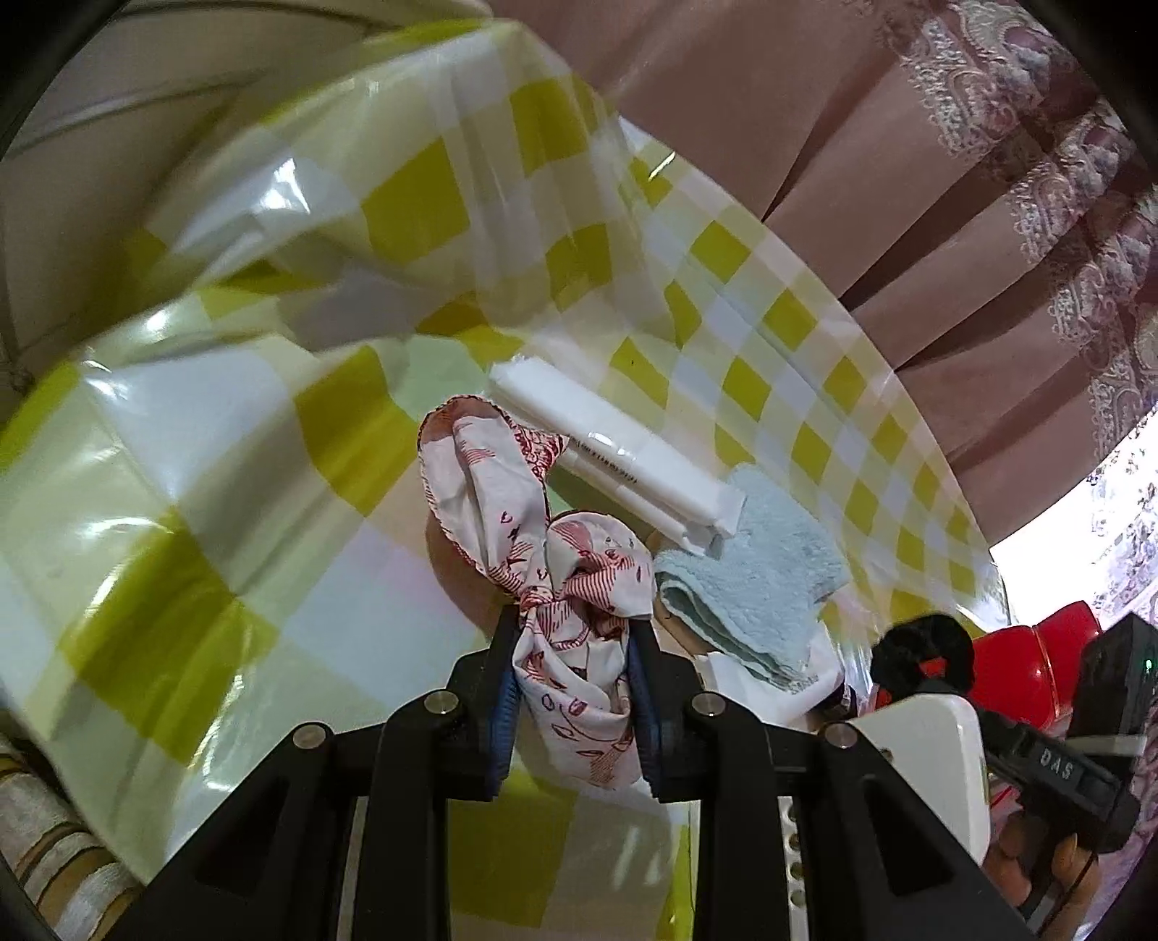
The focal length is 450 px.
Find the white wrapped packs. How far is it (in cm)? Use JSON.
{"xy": [616, 457], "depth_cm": 19.0}
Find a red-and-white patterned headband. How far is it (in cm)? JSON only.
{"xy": [551, 572], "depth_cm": 10.7}
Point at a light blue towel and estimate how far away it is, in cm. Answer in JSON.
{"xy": [753, 580], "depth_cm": 19.5}
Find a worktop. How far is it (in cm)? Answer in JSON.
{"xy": [218, 507], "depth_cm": 10.0}
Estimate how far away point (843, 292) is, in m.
0.434
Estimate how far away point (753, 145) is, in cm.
35.1
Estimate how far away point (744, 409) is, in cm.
43.2
